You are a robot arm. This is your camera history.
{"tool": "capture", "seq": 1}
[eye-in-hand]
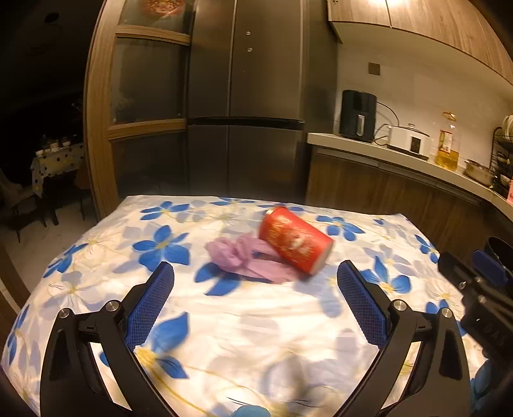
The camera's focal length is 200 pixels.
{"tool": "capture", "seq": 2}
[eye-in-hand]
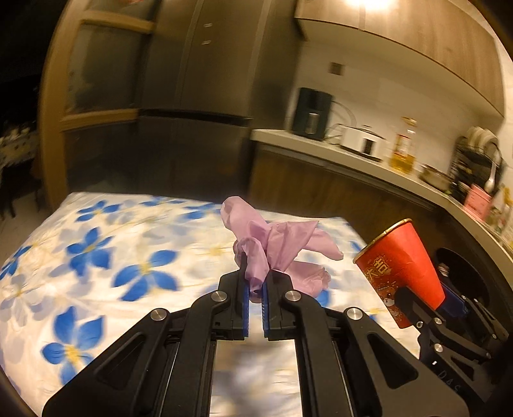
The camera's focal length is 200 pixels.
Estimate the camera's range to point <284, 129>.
~1.272 m

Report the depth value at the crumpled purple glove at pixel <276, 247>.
~0.119 m

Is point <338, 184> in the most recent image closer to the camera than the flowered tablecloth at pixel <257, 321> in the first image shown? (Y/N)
N

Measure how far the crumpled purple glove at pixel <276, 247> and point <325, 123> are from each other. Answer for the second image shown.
~1.113 m

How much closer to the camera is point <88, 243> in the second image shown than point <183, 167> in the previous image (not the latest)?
1.019 m

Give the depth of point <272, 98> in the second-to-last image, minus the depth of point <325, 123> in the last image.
-0.282 m

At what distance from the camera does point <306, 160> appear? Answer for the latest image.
~0.822 m

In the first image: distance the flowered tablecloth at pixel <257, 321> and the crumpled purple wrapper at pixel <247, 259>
~0.078 m

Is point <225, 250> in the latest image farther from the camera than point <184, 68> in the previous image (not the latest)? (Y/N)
N

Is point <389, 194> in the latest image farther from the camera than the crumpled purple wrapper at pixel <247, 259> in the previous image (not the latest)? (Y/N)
Y

